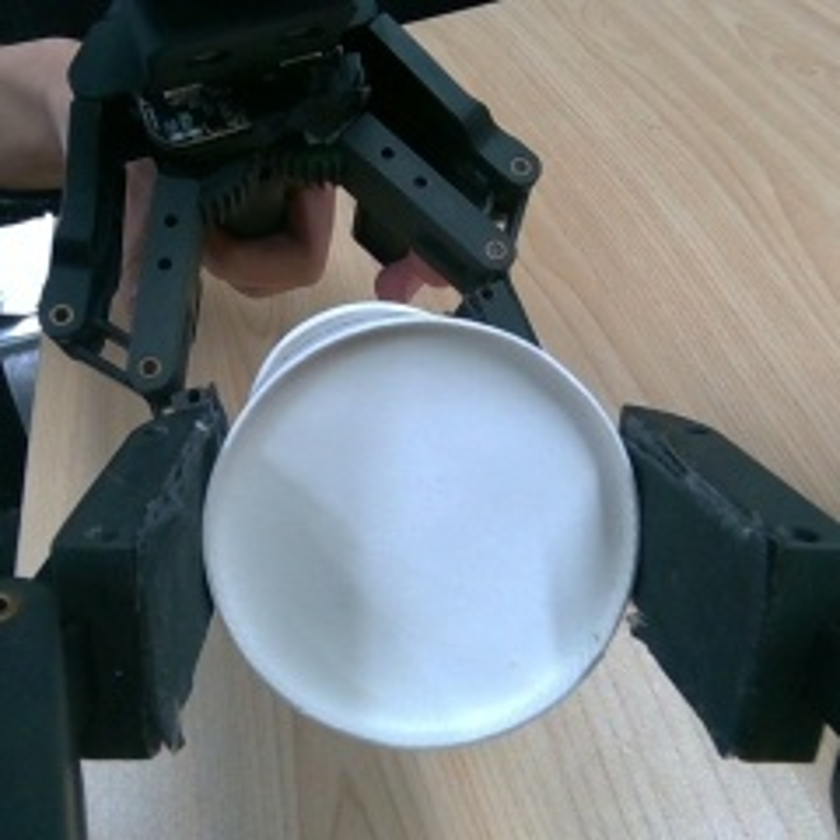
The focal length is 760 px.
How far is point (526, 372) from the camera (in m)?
0.09
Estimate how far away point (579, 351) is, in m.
0.29
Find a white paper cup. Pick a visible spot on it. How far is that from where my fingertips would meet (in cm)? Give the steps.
Where the fingertips would meet: pixel (408, 463), depth ≈ 11.2 cm
White paper cup: pixel (425, 509), depth ≈ 8.5 cm
Ahead = object depth - fingertip depth = 8.5 - 11.2 = -2.7 cm
Right of the fingertips ≈ 0.0 cm
Down from the fingertips ≈ 0.4 cm
Total distance = √(ahead² + right² + down²) = √((-2.7)² + 0.0² + 0.4²) = 2.7 cm
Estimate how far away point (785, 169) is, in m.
0.34
